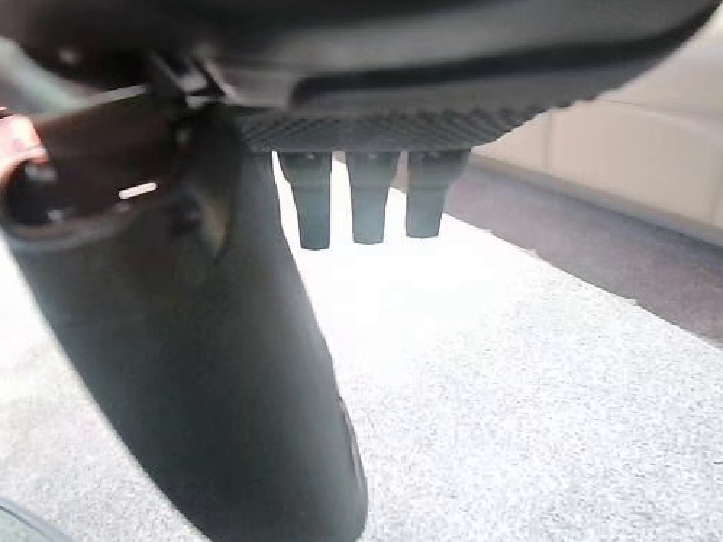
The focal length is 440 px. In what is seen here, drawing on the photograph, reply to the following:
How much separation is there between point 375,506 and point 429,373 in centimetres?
18.4

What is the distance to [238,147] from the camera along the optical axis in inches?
2.59

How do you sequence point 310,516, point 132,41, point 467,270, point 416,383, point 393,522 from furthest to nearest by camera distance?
point 467,270 > point 416,383 > point 393,522 > point 310,516 > point 132,41

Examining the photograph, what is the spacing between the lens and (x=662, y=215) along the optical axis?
64.5cm

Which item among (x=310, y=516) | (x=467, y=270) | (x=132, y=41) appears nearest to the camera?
(x=132, y=41)

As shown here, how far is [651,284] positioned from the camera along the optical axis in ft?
2.045

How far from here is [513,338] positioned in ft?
1.951

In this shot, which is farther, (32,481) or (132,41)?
(32,481)

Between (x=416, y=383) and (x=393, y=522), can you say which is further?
(x=416, y=383)

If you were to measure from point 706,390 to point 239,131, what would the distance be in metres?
0.579

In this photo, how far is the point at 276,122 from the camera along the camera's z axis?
67 mm

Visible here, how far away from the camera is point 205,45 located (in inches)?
1.97

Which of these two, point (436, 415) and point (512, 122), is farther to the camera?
point (436, 415)

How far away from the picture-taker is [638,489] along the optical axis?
414 millimetres

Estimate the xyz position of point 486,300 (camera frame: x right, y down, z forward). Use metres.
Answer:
(0.185, 0.043, 0.666)

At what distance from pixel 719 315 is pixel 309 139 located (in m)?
0.659

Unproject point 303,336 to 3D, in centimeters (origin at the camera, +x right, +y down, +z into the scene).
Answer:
(-1.1, 1.2, 8.0)

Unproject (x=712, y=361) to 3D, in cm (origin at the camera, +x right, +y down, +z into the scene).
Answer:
(38.5, 9.9, 50.9)

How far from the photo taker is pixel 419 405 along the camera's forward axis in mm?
539

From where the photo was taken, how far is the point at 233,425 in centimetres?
7.3

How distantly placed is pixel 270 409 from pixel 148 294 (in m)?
0.030

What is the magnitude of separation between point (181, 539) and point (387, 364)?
0.316 m

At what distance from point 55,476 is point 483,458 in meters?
0.559
